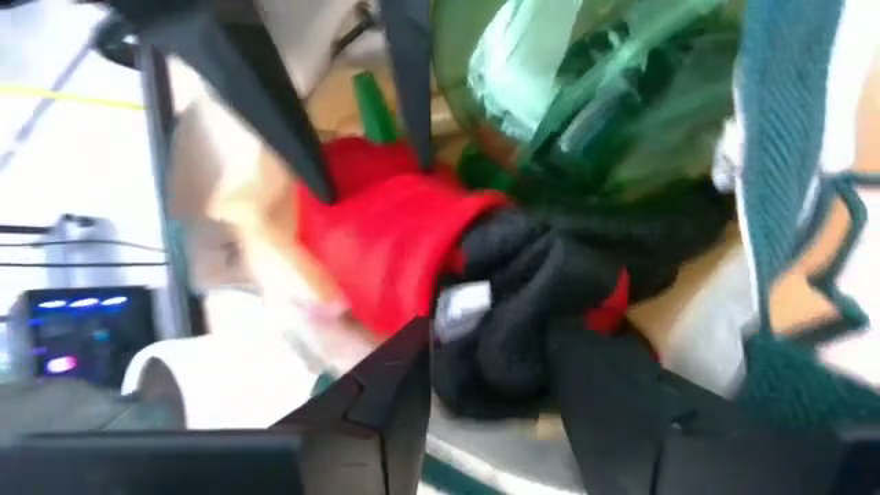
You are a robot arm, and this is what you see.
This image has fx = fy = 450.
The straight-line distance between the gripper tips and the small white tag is 1 centimeter.
